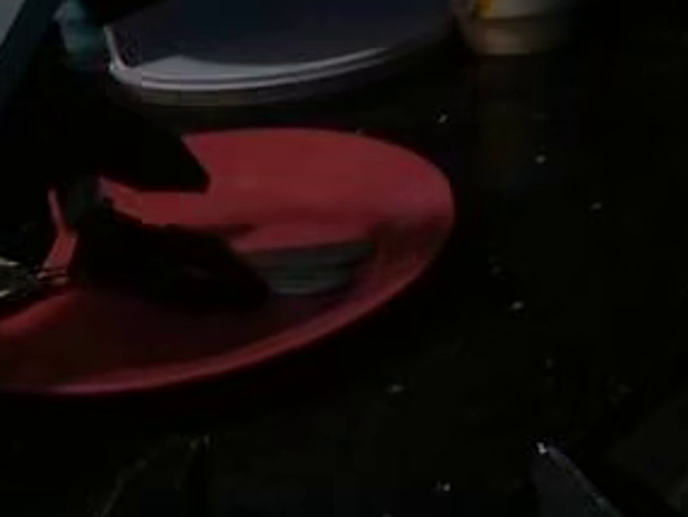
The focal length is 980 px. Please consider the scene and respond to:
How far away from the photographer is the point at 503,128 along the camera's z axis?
1.627 feet

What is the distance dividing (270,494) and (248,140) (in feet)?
0.81

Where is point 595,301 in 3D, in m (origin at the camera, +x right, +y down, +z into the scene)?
(0.086, 0.015, 0.340)

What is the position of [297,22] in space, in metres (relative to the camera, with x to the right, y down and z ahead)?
(-0.030, -0.146, 0.609)

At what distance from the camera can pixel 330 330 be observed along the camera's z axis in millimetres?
304

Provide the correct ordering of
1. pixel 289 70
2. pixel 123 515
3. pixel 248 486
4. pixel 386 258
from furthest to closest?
pixel 289 70 > pixel 386 258 > pixel 248 486 > pixel 123 515

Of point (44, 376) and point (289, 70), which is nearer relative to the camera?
point (44, 376)

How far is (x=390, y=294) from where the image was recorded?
319 mm

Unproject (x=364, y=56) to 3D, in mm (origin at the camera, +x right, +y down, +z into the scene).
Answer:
(11, -120, 584)

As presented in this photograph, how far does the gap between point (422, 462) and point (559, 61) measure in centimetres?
36.7

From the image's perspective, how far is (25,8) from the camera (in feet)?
0.94

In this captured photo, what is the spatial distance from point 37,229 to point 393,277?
0.418ft

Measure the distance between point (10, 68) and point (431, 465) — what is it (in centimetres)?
17.4

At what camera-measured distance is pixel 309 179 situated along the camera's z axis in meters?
0.44

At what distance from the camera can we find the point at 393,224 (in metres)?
0.39

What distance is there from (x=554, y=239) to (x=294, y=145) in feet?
0.46

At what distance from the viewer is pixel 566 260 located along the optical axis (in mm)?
368

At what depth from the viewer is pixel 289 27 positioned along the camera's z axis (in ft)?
2.00

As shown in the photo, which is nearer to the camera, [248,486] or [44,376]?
[248,486]

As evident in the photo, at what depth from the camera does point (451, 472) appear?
0.877 feet

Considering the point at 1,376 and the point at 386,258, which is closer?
the point at 1,376

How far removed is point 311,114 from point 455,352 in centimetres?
26.9

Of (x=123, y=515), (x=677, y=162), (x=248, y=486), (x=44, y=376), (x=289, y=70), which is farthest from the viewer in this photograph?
(x=289, y=70)
